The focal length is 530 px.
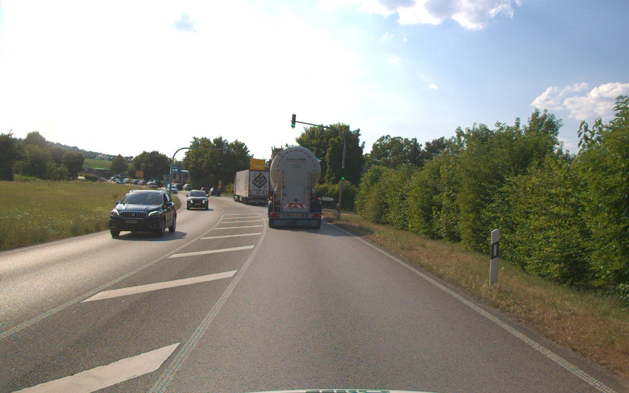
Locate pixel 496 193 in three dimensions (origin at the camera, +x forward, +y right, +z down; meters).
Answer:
(13.82, 4.63, 0.00)

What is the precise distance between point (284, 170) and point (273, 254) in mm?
11140

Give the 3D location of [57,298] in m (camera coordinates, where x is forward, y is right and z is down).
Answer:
(7.49, -3.71, 1.43)

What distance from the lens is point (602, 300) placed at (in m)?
8.69

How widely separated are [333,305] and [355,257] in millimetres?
6252

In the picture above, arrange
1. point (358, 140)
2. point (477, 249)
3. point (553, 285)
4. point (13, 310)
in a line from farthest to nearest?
point (358, 140), point (477, 249), point (553, 285), point (13, 310)

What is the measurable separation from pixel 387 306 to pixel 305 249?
8133 millimetres

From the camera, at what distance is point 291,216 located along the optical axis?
24496 mm

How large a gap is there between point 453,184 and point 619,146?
11.1 meters

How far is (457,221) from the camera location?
17451 millimetres

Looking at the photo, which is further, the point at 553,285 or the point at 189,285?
the point at 553,285

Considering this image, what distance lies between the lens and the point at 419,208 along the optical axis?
71.3ft

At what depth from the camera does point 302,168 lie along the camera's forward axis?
81.7 feet

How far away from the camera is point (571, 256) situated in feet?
33.4

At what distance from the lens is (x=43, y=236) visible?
52.9 feet

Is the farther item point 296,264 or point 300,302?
point 296,264

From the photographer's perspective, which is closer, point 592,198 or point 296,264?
point 592,198

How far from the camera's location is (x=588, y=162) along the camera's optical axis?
27.8 ft

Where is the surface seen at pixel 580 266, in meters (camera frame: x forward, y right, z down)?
(10.09, 4.96, 1.33)

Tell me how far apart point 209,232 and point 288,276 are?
1207 centimetres

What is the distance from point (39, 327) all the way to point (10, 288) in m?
2.66

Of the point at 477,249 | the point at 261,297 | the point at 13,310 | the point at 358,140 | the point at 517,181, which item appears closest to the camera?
the point at 13,310

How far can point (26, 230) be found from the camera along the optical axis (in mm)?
16492
